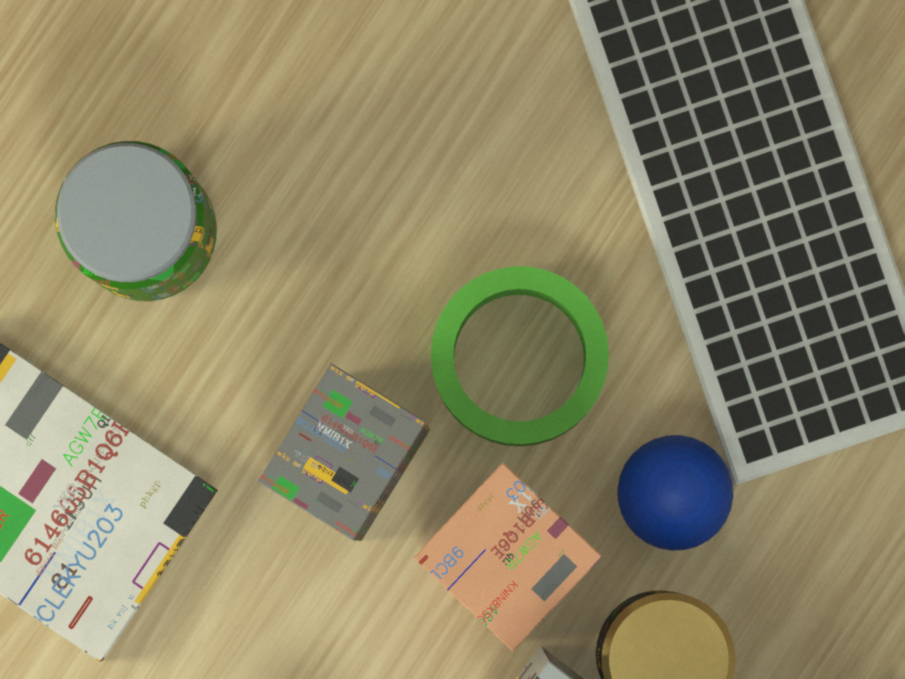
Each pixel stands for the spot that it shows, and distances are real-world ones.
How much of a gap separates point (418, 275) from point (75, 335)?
0.671ft

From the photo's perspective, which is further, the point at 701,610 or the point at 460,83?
the point at 460,83

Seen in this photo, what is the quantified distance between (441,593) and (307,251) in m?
0.215

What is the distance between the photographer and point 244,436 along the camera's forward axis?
2.020 meters

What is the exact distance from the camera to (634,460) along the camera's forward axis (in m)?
1.970

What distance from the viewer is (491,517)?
1.809 meters

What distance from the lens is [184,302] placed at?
202.5 cm

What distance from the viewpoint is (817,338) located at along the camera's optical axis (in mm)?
2006

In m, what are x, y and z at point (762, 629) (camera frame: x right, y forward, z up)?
(0.181, 2.010, -0.169)

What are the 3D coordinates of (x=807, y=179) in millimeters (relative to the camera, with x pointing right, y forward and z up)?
(207, 2008, 93)

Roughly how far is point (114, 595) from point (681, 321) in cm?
36.6

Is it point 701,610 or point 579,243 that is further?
point 579,243

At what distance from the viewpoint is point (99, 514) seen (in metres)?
2.000

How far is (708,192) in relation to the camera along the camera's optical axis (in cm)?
200.9

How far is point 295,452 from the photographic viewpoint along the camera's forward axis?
188.6 centimetres

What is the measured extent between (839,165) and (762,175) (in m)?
0.045

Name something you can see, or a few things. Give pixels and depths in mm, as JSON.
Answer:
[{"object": "jar", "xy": [135, 221], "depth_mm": 1906}, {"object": "ball", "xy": [675, 492], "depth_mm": 1948}]
